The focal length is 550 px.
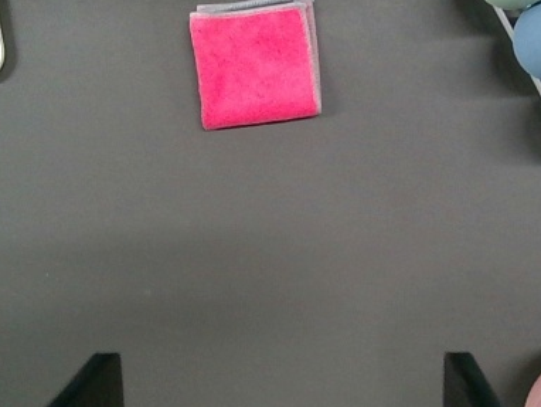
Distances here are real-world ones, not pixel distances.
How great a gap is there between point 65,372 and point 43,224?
0.17m

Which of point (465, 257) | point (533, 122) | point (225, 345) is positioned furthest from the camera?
point (225, 345)

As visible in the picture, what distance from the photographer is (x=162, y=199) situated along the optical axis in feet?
1.96

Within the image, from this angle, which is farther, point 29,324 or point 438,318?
point 29,324

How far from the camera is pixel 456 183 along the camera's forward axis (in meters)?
0.57

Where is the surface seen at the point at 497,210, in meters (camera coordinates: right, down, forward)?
(0.243, 0.008, 0.571)

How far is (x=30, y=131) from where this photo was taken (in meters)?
0.59

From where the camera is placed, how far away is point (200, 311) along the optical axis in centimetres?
62.4

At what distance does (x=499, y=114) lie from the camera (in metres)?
0.55

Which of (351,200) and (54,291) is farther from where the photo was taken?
(54,291)

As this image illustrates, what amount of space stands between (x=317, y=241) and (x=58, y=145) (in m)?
0.29

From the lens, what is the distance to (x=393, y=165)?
1.867ft

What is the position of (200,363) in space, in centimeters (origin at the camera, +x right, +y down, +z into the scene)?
(-7.8, 18.1, 63.8)

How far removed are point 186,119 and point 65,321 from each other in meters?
0.27

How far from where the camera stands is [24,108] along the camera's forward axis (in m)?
0.59

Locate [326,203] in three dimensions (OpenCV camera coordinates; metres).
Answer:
(0.060, 0.000, 0.584)

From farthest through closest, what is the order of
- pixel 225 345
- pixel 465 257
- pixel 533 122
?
1. pixel 225 345
2. pixel 465 257
3. pixel 533 122

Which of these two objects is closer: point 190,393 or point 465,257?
point 465,257

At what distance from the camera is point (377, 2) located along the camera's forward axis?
53.3cm

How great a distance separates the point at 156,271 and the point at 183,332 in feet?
0.25

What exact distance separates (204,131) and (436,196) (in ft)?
0.83

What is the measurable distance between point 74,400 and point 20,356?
23.25 inches

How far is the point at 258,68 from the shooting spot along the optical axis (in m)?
0.55
